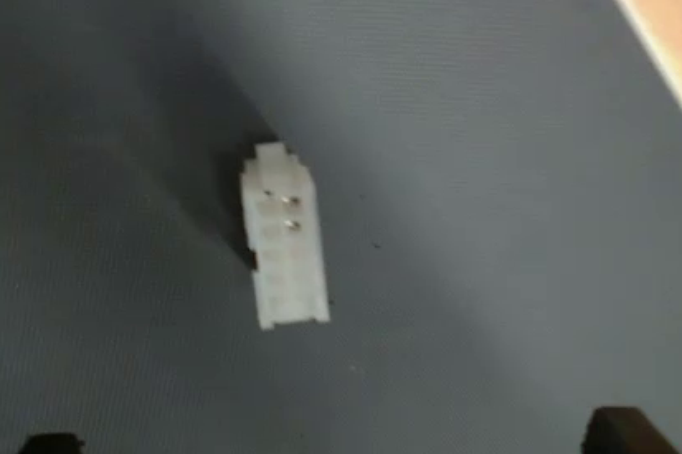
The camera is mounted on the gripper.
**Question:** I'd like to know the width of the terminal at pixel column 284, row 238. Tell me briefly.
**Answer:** 1.2 cm wide.

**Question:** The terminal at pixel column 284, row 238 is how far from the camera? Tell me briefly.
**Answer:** Estimated at 16.8 cm.

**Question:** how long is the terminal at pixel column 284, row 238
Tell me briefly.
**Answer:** 3.3 cm or so.

